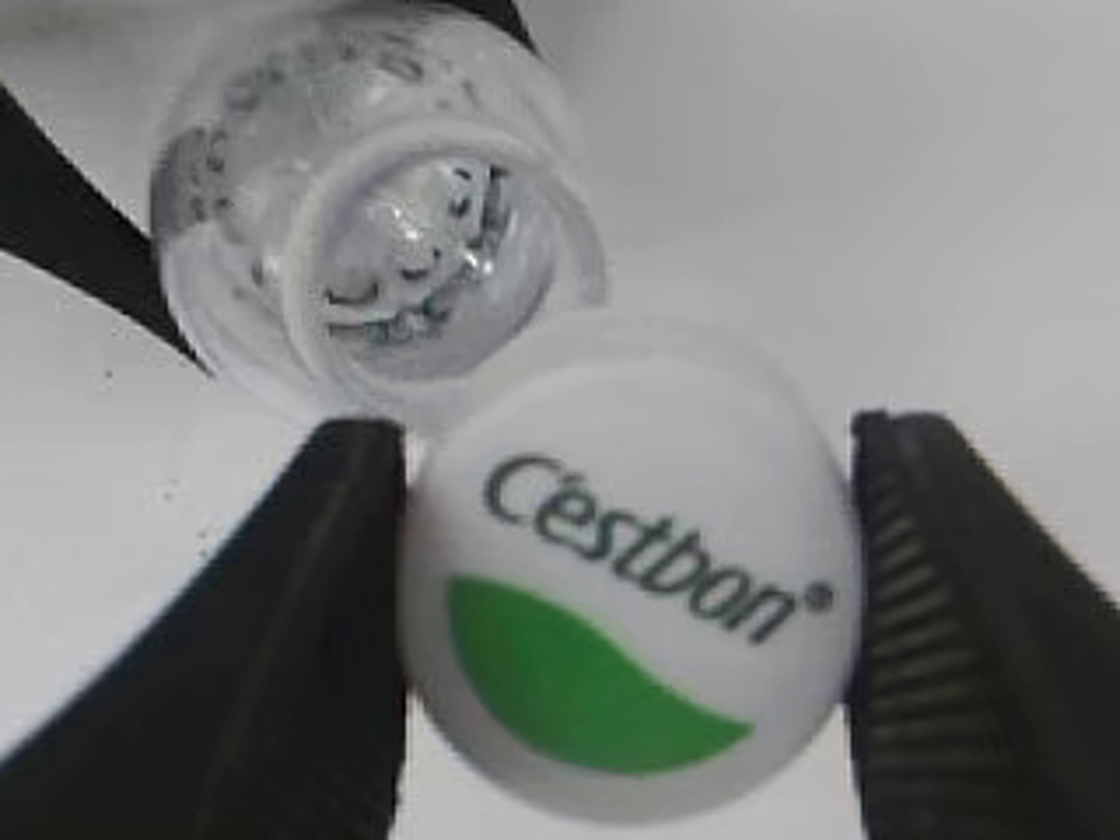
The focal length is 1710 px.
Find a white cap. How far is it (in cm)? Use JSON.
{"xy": [631, 551], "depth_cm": 10.7}
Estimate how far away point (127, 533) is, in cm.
31.8
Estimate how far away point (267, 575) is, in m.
0.094
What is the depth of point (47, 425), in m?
0.314
